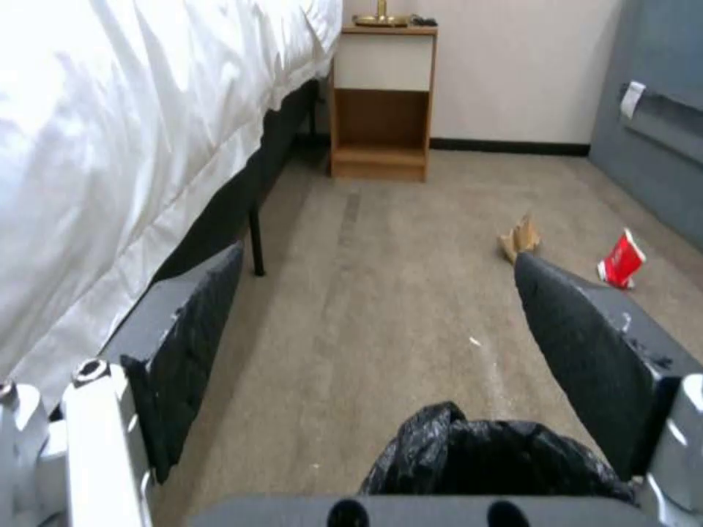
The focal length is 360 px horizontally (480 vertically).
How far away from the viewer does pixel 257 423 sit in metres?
0.630

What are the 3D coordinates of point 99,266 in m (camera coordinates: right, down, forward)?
(-0.217, 0.002, 0.304)

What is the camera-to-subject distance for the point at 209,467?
0.570 meters

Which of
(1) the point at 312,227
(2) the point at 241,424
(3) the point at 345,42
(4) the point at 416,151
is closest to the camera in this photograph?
(2) the point at 241,424

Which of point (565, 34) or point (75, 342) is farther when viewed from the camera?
point (565, 34)

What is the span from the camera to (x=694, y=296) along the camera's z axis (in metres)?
0.924

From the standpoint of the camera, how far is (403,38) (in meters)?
1.295

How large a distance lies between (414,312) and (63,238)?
0.713 meters

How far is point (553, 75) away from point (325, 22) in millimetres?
1159

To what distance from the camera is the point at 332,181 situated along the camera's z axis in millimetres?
1482

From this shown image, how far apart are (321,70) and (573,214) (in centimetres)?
97.9

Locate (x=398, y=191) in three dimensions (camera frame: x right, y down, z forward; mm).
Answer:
(188, -212, 1423)

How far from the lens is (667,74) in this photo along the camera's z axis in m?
1.407

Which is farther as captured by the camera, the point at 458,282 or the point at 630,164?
the point at 630,164

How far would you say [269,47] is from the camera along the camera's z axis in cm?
67.0

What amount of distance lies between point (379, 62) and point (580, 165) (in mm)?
1069

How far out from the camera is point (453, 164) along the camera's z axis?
5.463 feet

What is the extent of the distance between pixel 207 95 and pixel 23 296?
0.903ft

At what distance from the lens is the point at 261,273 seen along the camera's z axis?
0.976 meters

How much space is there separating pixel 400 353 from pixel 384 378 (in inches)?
2.75

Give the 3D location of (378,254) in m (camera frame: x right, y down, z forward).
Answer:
(0.084, -0.018, 1.063)

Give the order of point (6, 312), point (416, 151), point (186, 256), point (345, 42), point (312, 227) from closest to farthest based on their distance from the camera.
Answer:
point (6, 312)
point (186, 256)
point (312, 227)
point (345, 42)
point (416, 151)

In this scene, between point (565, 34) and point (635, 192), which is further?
point (565, 34)
